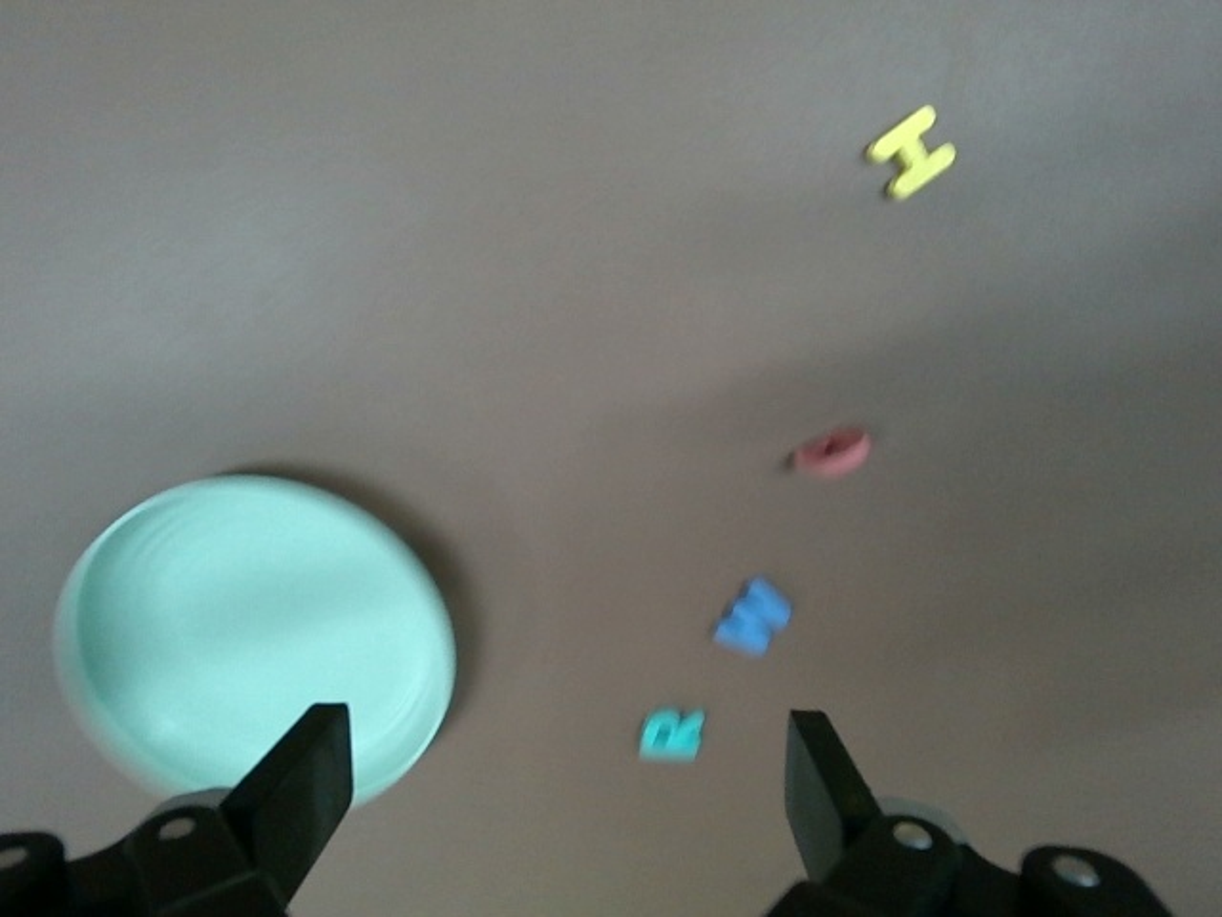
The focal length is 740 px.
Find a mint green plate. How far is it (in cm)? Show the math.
Position in the image: (239, 602)
Edge pixels: (58, 626), (453, 646)
Size in the image = √((453 - 58)² + (646 - 626)²) = 396 px
Actual size ≈ 20.0 cm
Distance = focal length · actual size / size in the image = 740 · 20.0 / 396 = 37.4 cm
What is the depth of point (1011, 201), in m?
0.368
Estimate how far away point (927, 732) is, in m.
0.456
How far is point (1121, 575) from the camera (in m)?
0.432
